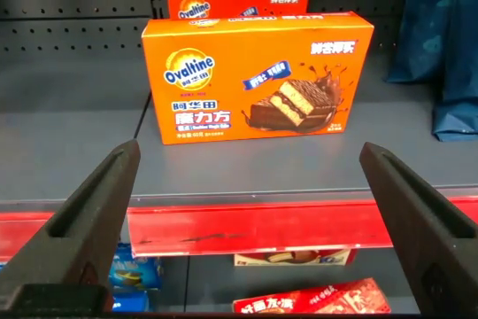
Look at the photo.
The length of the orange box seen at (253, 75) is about 17 cm.
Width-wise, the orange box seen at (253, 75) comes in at 10 cm.
